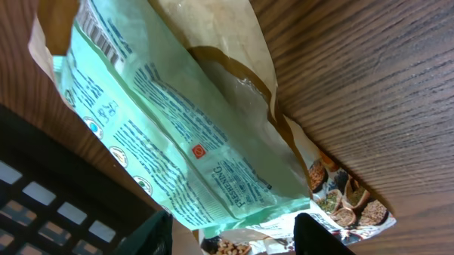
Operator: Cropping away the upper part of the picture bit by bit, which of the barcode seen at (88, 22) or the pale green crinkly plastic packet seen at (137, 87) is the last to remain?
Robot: the pale green crinkly plastic packet
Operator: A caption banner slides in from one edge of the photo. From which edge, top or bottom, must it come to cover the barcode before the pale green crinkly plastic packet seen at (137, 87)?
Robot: top
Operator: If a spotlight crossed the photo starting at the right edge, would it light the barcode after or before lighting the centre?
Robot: after
